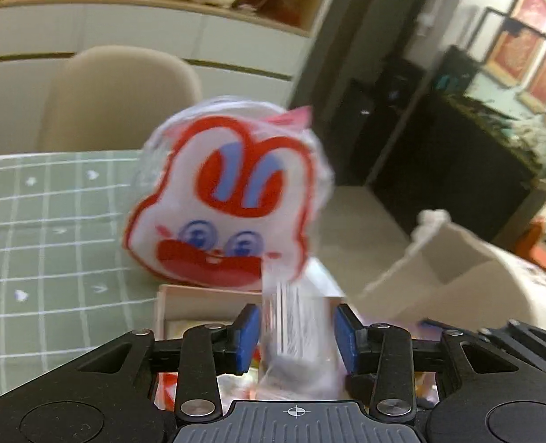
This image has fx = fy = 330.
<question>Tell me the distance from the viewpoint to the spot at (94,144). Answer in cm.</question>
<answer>69 cm</answer>
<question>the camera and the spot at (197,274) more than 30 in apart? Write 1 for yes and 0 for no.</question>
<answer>0</answer>
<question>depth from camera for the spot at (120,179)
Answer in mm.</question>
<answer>452 mm</answer>
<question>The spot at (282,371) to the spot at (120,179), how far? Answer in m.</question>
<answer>0.41 m</answer>
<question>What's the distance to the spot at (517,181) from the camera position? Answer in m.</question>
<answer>1.43 m</answer>
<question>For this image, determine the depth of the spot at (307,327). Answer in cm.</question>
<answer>15 cm</answer>
